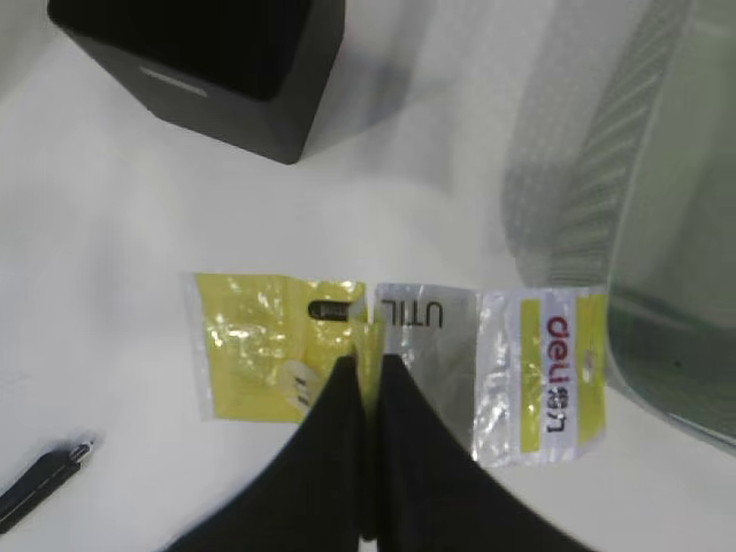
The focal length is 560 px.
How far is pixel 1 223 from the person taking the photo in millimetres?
269

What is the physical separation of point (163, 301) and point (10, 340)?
7.2 cm

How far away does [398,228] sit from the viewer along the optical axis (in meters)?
0.276

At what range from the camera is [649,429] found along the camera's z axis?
0.277 meters

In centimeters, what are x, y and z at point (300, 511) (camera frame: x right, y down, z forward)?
(-0.8, 3.0, 6.7)

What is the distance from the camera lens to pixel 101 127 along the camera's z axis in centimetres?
27.2

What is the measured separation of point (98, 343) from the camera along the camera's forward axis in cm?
26.8

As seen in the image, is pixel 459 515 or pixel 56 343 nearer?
pixel 459 515

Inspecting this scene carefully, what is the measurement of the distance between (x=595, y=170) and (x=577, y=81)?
2.66 inches

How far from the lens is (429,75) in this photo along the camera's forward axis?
0.915ft

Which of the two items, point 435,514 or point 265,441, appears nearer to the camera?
point 435,514

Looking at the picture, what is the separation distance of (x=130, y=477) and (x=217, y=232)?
0.122m

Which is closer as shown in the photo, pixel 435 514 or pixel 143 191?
pixel 435 514

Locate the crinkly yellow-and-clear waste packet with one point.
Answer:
(444, 358)

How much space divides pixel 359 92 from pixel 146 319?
150 millimetres

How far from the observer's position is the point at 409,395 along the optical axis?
0.098m

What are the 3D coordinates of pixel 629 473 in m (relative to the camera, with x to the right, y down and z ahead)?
(0.126, 0.106, 0.276)

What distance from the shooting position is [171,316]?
270mm
